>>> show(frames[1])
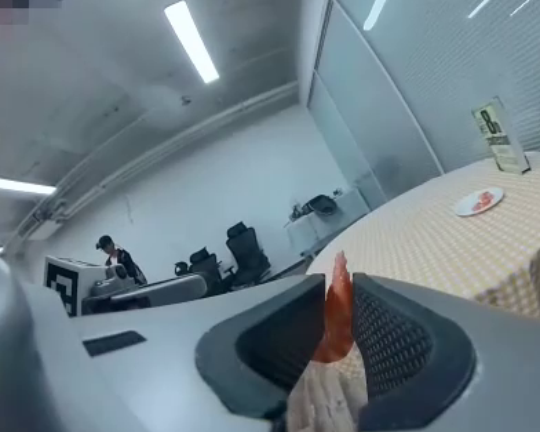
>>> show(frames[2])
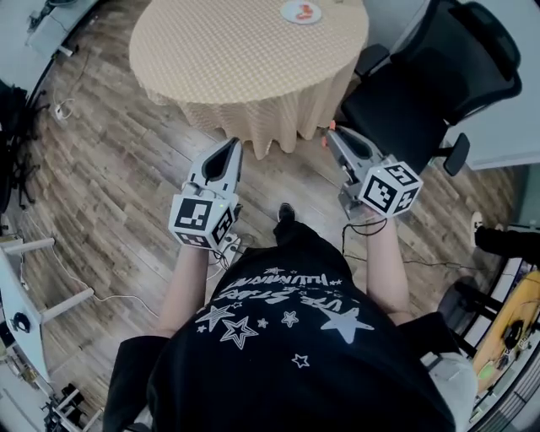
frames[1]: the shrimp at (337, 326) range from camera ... 10.5 cm
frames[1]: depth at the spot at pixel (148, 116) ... 308.3 cm
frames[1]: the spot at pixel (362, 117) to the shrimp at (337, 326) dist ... 206.7 cm
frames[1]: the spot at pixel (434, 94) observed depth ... 78.6 cm
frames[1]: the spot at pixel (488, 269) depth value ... 22.9 cm
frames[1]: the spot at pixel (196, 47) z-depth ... 177.4 cm
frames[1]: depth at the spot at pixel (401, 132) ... 126.2 cm
